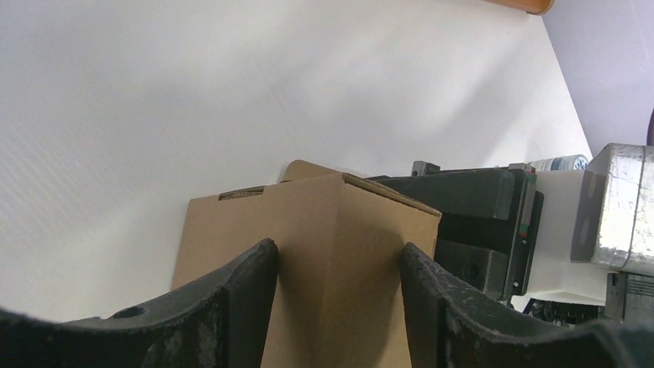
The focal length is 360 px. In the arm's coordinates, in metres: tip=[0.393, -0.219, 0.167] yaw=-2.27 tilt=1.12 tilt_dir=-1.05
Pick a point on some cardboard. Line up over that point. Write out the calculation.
Cardboard: at (339, 222)
Where the gripper would land: (337, 246)
Offset right in the image ≈ -0.014 m
Offset up in the image ≈ 0.008 m
Image right, in the arm's axes = (cos(yaw), sin(yaw)) = (cos(-2.27), sin(-2.27)) = (-0.644, -0.765)
Image up, in the arm's axes = (-sin(yaw), cos(yaw)) = (0.765, -0.644)
Move = offset right * image right + offset up * image up = -0.014 * (-0.644, -0.765) + 0.008 * (0.765, -0.644) = (0.015, 0.006) m
Goal = tip + move = (0.393, -0.219) + (0.015, 0.006) = (0.408, -0.213) m
Distance to move = sqrt(0.015^2 + 0.006^2) = 0.016 m
Lined up to begin with (within 0.02 m)? 0.016 < 0.02, so yes
